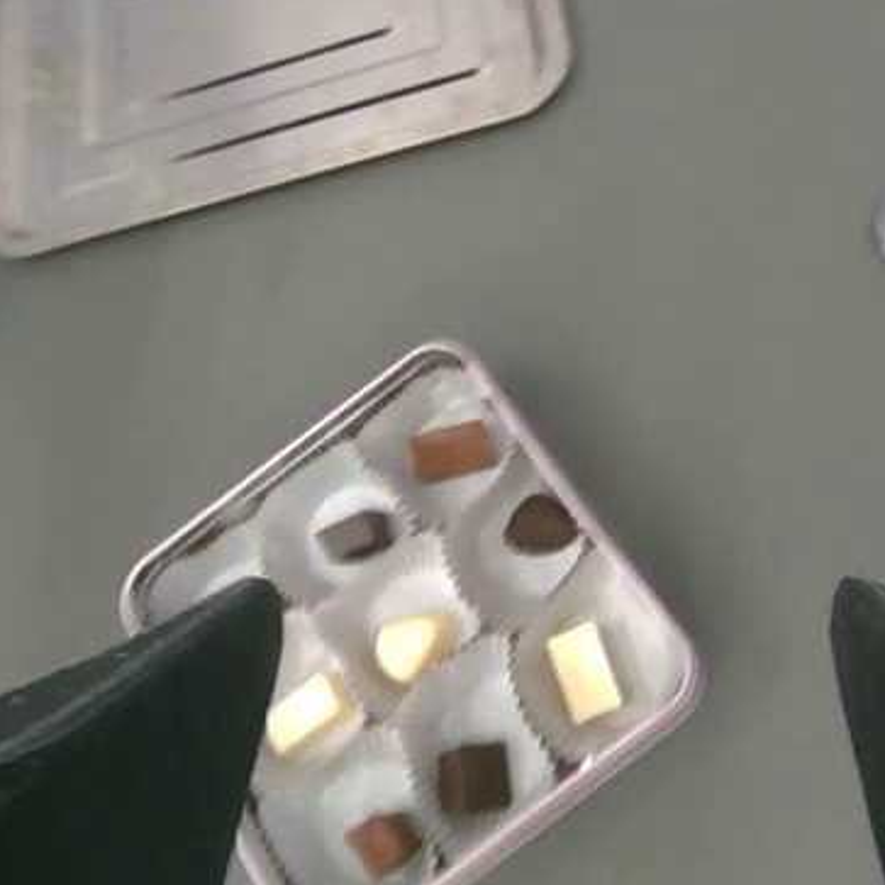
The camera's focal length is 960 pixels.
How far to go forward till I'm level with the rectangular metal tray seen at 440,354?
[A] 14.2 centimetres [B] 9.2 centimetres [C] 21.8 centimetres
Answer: [C]
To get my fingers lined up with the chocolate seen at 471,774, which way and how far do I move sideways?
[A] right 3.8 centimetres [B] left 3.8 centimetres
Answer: [B]
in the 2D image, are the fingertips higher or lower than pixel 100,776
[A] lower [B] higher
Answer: [B]
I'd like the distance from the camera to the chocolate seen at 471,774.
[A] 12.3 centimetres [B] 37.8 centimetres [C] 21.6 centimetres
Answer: [B]
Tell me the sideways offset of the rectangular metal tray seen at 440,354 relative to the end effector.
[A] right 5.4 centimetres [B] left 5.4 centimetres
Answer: [B]
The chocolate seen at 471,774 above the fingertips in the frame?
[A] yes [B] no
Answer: [B]
